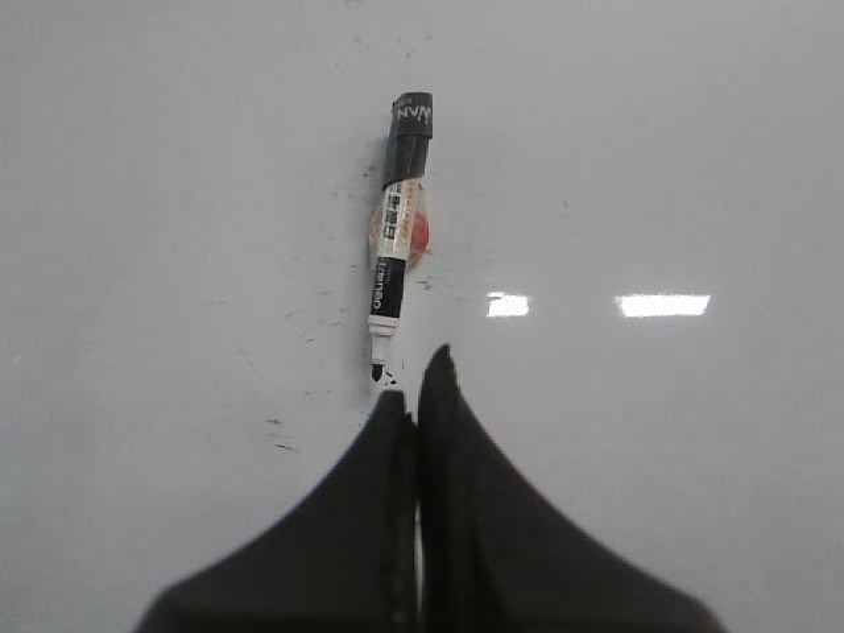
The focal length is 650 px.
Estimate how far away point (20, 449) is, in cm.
31.4
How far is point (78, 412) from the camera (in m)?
0.318
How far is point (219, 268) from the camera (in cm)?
33.2
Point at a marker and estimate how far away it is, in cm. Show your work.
Pixel: (412, 128)
Edges: (377, 379), (416, 93)
Size in pixels = sqrt((416 - 377)**2 + (379 - 93)**2) = 289 px
True size ~ 13.7 cm
Depth = focal length * true size / size in pixels = 650 * 13.7 / 289 = 30.8 cm
